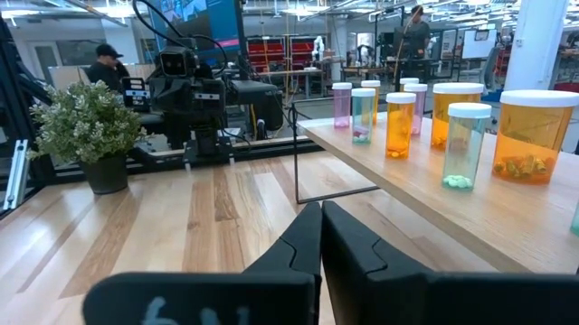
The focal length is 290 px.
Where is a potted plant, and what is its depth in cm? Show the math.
Position in the image: (89, 134)
Endpoints: (70, 162), (110, 91)
Size in the image = √((110 - 70)² + (162 - 91)²) = 81 px
Actual size ≈ 14.6 cm
Depth = focal length × actual size / size in the image = 290 × 14.6 / 81 = 52.3 cm
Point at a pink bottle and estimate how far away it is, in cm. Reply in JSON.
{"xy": [340, 87], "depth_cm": 41.0}
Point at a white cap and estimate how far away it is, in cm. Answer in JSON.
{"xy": [461, 109], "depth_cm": 21.1}
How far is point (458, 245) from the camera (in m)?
0.392
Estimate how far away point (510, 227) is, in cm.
17.4
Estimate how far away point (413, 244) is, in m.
0.399
